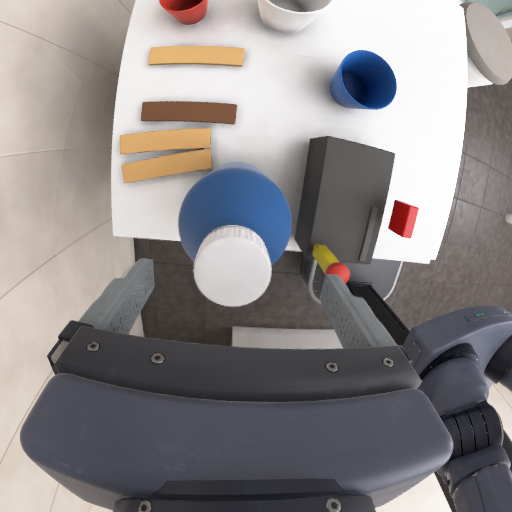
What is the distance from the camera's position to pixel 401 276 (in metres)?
1.456

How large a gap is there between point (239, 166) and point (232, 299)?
5.19 inches

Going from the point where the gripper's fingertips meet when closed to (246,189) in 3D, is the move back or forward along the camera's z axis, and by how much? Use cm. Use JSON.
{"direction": "forward", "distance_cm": 2.1}

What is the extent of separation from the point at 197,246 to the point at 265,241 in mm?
49

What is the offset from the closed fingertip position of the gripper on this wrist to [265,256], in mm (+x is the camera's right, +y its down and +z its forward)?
(16, -16, -30)

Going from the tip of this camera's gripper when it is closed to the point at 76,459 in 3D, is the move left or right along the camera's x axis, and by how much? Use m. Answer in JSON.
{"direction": "left", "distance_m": 0.025}

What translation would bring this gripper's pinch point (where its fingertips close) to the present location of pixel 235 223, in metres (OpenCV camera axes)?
(-0.002, -0.036, -0.002)

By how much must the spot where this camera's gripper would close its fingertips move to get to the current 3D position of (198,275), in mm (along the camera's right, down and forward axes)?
(-20, -5, -28)

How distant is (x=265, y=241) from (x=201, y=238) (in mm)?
44

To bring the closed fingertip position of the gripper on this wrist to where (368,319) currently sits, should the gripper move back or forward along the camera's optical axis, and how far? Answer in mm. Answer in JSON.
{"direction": "back", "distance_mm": 46}

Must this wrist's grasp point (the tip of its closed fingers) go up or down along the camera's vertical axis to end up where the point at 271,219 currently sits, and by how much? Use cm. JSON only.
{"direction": "up", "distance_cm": 4.2}

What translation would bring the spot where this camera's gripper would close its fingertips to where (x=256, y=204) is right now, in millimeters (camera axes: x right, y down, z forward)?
(11, -52, 16)

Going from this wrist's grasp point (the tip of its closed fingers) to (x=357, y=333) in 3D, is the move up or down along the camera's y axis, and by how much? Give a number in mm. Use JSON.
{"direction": "down", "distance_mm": 21}

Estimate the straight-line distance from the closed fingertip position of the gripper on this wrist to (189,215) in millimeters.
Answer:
67

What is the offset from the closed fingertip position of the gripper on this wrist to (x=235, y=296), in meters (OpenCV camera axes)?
(-0.001, 0.007, -0.022)

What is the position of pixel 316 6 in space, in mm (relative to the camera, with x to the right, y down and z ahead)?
(84, -348, 232)

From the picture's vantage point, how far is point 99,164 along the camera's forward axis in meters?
0.791

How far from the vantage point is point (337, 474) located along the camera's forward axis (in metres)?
0.038

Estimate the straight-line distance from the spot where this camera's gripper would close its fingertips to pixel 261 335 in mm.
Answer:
1369

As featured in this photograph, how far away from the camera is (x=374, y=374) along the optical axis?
67 mm
